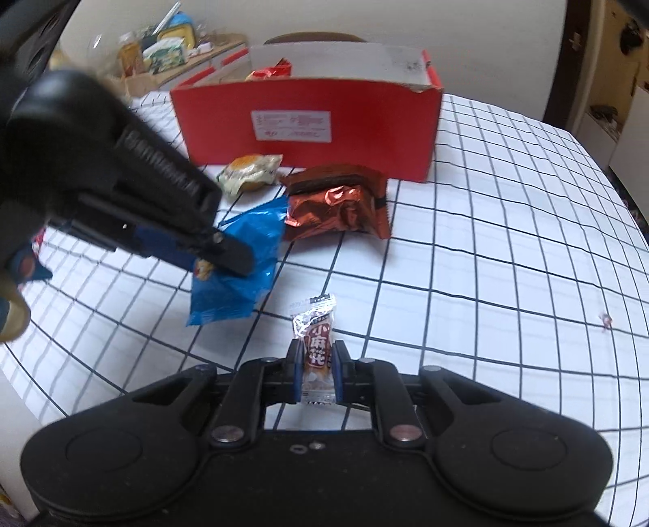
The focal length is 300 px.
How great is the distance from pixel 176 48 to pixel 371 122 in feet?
2.856

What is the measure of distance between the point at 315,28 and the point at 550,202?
3.565 feet

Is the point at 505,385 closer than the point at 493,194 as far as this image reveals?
Yes

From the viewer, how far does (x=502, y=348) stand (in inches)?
6.99

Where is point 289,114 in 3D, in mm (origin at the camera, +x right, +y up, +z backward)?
(-27, 152, -255)

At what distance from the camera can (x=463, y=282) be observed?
21.3 cm

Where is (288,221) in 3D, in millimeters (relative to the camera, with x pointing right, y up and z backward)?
(-22, 40, -219)

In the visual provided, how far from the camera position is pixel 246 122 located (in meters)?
0.271

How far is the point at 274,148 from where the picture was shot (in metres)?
0.294

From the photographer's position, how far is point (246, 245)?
0.142 metres

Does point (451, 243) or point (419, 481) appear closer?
point (419, 481)

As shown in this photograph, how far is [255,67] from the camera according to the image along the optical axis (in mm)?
393

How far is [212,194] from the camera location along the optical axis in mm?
93

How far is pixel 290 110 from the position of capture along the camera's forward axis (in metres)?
0.251

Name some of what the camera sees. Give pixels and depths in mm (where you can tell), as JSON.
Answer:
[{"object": "crinkly blue cookie packet", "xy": [239, 280]}, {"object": "small brown snack", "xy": [319, 345], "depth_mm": 132}, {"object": "open red cardboard box", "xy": [365, 126], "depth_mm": 249}, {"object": "white black-gridded tablecloth", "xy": [487, 264], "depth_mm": 222}, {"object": "pale round egg-print pouch", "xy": [250, 172], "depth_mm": 265}, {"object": "shiny copper foil packet", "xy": [339, 203], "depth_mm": 210}]

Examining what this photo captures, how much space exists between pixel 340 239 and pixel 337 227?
24mm

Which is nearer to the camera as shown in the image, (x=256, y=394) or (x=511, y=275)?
(x=256, y=394)

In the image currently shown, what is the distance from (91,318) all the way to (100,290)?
0.102 feet
